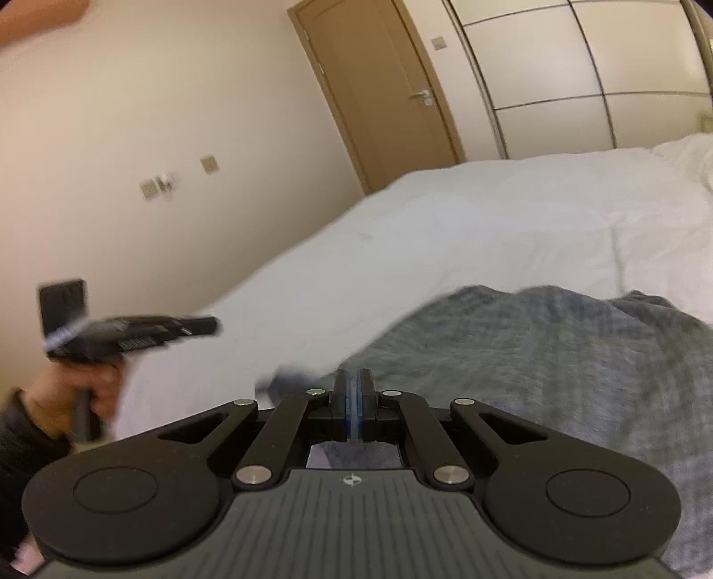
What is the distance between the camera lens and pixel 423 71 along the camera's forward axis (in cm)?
179.3

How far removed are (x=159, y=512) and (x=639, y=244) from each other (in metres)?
0.643

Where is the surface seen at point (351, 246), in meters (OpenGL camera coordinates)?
(-0.021, 0.141, -0.791)

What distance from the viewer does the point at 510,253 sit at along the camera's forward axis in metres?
0.541

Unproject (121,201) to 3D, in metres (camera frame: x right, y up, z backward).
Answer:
(-1.187, 0.514, -1.276)

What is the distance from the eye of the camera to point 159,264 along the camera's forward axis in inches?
57.92

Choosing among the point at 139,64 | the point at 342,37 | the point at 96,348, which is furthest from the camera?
the point at 342,37

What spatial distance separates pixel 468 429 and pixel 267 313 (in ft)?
1.973

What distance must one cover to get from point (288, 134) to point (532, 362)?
219.7 centimetres

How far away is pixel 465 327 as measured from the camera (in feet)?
1.285

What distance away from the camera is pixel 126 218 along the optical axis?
1.307 metres

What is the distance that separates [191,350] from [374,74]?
2230 mm

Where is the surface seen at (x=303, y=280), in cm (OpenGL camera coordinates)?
(-12.3, 5.1, -71.2)

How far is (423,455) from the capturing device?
0.206ft

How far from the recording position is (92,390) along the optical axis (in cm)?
24.4

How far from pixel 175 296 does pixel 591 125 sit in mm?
2698

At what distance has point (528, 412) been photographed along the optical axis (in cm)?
24.7

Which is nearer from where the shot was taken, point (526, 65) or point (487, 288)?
point (487, 288)

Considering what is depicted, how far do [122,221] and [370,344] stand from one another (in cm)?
153.5

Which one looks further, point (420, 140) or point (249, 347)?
point (420, 140)

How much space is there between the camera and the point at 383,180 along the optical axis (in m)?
2.419

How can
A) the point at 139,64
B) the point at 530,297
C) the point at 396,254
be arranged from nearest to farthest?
the point at 530,297, the point at 396,254, the point at 139,64

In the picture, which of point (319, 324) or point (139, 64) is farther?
point (139, 64)
